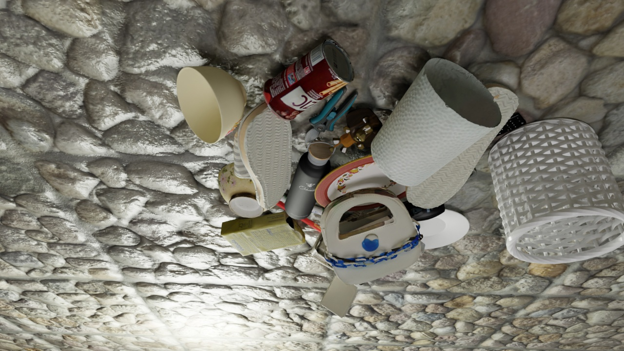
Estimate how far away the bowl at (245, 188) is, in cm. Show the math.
Edge pixels: (223, 166), (255, 217)
Actual size across the line of sight ≈ 12.3 cm
Apparent size = √((255 - 223)² + (217 - 166)²) = 60 px
Focal length ≈ 450 px
Distance from the camera = focal length · actual size / apparent size = 450 · 12.3 / 60 = 92.2 cm
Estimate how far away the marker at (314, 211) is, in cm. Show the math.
Edge pixels: (279, 201), (322, 213)
Actual size across the line of sight ≈ 10.0 cm
Apparent size = √((322 - 279)² + (213 - 201)²) = 45 px
Distance from the camera = focal length · actual size / apparent size = 450 · 10.0 / 45 = 100.0 cm
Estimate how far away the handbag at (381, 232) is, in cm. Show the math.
Edge pixels: (330, 250), (420, 234)
Actual size across the line of sight ≈ 21.6 cm
Apparent size = √((420 - 330)² + (250 - 234)²) = 91 px
Distance from the camera = focal length · actual size / apparent size = 450 · 21.6 / 91 = 106.8 cm
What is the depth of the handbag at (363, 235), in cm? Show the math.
Edge pixels: (315, 245), (423, 245)
Actual size across the line of sight ≈ 21.7 cm
Apparent size = 423 - 315 = 108 px
Distance from the camera = focal length · actual size / apparent size = 450 · 21.7 / 108 = 90.4 cm
